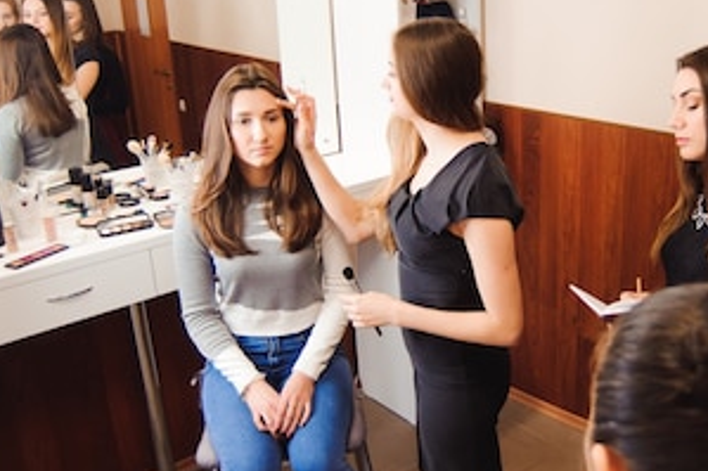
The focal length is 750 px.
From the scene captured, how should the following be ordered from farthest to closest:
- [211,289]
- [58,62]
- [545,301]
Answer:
1. [545,301]
2. [58,62]
3. [211,289]

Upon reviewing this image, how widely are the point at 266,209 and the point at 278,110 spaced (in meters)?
0.25

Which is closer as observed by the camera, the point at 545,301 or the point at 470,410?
the point at 470,410

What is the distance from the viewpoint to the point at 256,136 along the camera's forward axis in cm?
188

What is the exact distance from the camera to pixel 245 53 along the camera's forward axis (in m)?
2.83

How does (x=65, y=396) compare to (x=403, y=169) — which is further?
(x=65, y=396)

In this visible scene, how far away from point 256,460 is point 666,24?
1716 millimetres

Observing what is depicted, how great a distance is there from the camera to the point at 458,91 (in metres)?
1.53

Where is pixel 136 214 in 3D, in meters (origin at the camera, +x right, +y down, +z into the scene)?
(-0.64, -0.07, 2.43)

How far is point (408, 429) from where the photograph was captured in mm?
2950

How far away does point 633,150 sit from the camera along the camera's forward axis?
241 cm

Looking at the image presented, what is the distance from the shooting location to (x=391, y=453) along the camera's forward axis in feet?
9.29

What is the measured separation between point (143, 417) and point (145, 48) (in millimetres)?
1250

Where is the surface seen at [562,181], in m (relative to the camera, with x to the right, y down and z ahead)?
(0.78, -0.20, 2.68)

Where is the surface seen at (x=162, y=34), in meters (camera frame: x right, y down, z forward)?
(-0.62, -0.68, 2.61)

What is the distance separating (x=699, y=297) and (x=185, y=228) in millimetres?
1520

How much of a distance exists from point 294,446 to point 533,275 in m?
1.39

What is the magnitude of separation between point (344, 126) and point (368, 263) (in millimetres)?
596

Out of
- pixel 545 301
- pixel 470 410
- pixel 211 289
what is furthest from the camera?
pixel 545 301

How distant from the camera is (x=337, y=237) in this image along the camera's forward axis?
202 cm

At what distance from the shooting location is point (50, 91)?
8.02 ft

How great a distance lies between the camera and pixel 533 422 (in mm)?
2952
